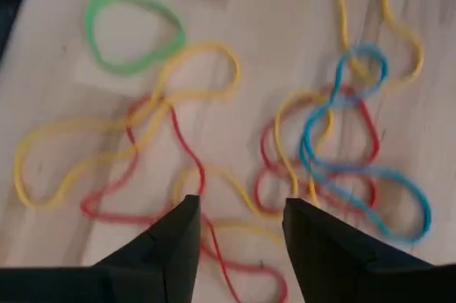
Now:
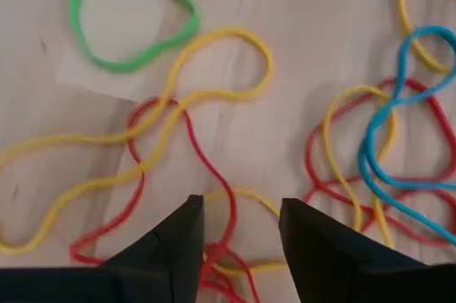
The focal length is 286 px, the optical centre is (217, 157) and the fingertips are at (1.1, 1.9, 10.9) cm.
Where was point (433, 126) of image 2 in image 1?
[361, 124]
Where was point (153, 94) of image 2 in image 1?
[148, 92]
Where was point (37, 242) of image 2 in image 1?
[56, 200]
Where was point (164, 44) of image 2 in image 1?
[157, 53]
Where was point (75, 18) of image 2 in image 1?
[90, 30]
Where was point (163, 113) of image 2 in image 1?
[155, 107]
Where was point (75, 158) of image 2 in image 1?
[86, 139]
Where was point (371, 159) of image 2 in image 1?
[308, 147]
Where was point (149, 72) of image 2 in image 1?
[146, 75]
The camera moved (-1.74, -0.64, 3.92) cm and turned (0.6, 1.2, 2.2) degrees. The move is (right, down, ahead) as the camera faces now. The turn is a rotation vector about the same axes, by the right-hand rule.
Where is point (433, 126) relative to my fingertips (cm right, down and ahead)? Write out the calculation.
Match in image 1: (361, 124)
Lens distortion: small
Corrected for the turn = (361, 124) rotated by (-0.6, -1.2, -2.2) degrees = (352, 122)
Disparity in x = 352 - 433 = -81 px
Pixels from centre = 352 - 217 = 135 px
Depth = (focal length · move right - pixels from centre · move ahead) / disparity = (286 · (-1.74) - 135 · 3.92) / (-81) = (-497.64 - 529.2) / (-81) = -1026.84 / (-81) = 12.7 cm
Right of the camera = (x - centre x) · depth / focal length = (433 - 217) · 12.7 / 286 = 9.6 cm
Down from the camera = (y - centre y) · depth / focal length = (126 - 157) · 12.7 / 286 = -1.4 cm
From the fingertips = (right, down, depth) - fingertips = (9.6, -1.4, 12.7) - (1.1, 1.9, 10.9) = (8.5, -3.3, 1.8) cm
Is that point where the fingertips would close? no
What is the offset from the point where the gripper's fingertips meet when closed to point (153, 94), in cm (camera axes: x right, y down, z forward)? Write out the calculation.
Match in image 1: (148, 92)
Lens distortion: small
Corrected for the turn = (148, 92) rotated by (-0.6, -1.2, -2.2) degrees = (139, 98)
Disparity in x = 139 - 153 = -14 px
Pixels from centre = 139 - 217 = -78 px
Depth = (focal length · move right - pixels from centre · move ahead) / disparity = (286 · (-1.74) - (-78) · 3.92) / (-14) = (-497.64 - (-305.76)) / (-14) = -191.88 / (-14) = 13.7 cm
Right of the camera = (x - centre x) · depth / focal length = (153 - 217) · 13.7 / 286 = -3.1 cm
Down from the camera = (y - centre y) · depth / focal length = (94 - 157) · 13.7 / 286 = -3.0 cm
From the fingertips = (right, down, depth) - fingertips = (-3.1, -3.0, 13.7) - (1.1, 1.9, 10.9) = (-4.2, -4.9, 2.8) cm
Is that point where the fingertips would close? no
